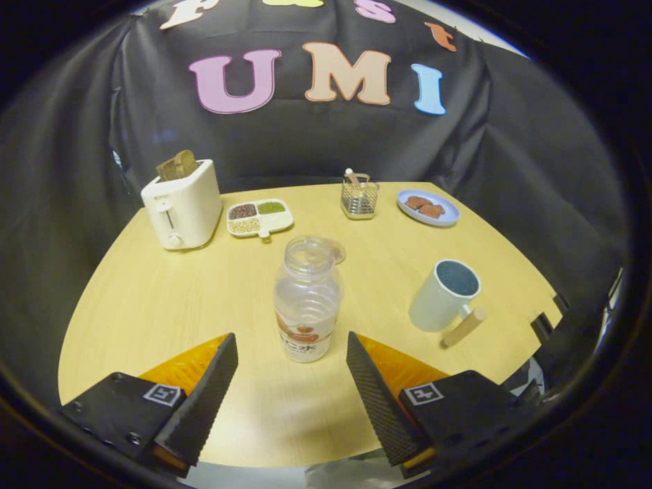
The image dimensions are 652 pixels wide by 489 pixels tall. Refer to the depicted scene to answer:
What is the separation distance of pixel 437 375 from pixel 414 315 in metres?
0.248

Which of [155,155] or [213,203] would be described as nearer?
[213,203]

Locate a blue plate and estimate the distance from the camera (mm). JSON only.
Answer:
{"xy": [428, 208], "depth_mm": 613}

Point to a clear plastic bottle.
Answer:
(306,301)

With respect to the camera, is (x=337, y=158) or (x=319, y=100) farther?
(x=337, y=158)

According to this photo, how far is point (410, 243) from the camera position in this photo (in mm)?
496

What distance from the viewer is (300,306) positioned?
17.2 centimetres

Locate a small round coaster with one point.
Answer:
(339, 251)

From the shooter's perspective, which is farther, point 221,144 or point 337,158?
point 337,158

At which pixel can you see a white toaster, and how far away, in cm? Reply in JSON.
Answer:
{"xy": [183, 204], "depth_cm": 35.0}

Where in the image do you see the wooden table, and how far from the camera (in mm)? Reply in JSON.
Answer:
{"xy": [170, 297], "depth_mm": 307}

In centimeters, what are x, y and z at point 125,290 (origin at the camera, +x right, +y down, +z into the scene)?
(-37.3, 9.8, 29.5)

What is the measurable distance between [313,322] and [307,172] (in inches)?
28.81

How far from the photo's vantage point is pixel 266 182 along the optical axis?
0.790 metres

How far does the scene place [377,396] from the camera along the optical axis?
8.0cm

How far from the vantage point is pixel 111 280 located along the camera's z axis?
1.002 feet

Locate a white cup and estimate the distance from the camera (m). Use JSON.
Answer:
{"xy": [446, 295], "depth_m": 0.253}

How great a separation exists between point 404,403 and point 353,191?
51.0cm

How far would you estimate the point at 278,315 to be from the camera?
0.187 metres

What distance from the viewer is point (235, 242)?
17.67 inches

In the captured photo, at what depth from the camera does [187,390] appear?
6.5 centimetres

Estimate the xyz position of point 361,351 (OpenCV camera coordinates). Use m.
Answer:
(0.023, 0.071, 0.119)

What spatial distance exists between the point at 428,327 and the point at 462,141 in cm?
103.0
